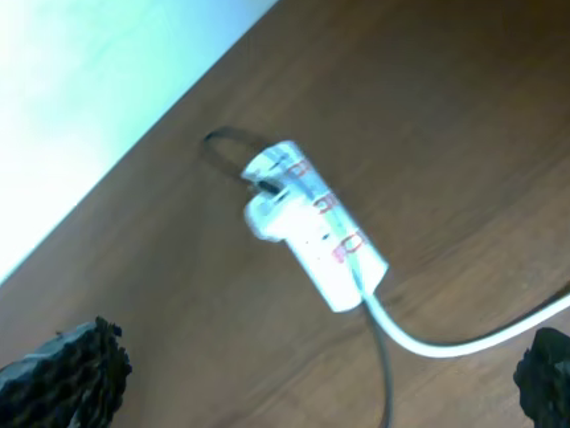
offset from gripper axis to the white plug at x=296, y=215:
0.034 meters to the left / 0.145 meters down
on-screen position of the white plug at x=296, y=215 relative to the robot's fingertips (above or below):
above
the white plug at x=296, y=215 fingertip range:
0.365 meters
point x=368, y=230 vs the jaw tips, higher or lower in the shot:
higher
